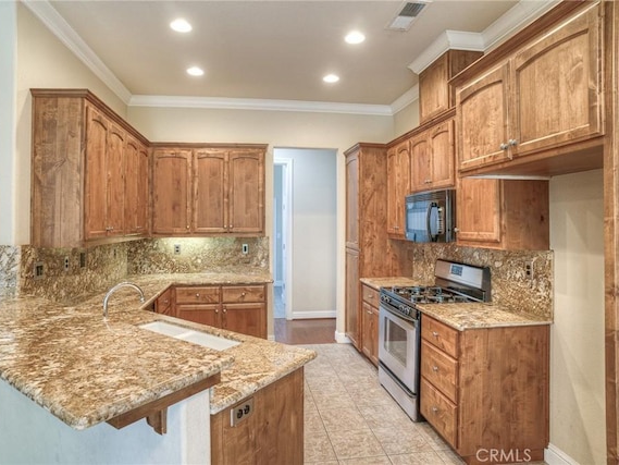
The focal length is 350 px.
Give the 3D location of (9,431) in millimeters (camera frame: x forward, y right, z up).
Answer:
(1880, -1646, -1091)

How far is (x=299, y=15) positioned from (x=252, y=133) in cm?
201

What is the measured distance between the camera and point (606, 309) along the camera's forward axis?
4.41ft

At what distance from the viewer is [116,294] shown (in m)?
2.92

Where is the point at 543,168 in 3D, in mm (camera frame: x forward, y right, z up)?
(2002, 1287, 354)

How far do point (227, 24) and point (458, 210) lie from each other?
7.60 ft

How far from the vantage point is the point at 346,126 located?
4720mm

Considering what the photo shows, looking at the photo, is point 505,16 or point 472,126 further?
point 505,16

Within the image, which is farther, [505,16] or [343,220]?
[343,220]

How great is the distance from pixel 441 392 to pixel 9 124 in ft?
11.1

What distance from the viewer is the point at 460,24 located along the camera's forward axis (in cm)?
284

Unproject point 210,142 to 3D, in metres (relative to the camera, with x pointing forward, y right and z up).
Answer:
(4.39, -1.24, 1.13)

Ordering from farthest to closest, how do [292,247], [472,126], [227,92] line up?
1. [292,247]
2. [227,92]
3. [472,126]

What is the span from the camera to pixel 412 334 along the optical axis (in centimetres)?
282

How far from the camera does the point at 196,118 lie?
438 centimetres

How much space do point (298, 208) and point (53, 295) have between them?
386 cm

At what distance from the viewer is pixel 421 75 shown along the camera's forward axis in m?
3.49

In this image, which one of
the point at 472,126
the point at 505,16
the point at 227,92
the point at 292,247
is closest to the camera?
the point at 472,126

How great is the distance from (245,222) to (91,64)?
213cm

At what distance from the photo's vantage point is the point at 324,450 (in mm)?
2472

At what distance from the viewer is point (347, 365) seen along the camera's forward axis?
13.0 ft

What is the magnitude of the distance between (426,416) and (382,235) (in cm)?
202

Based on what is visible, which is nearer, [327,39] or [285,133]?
[327,39]
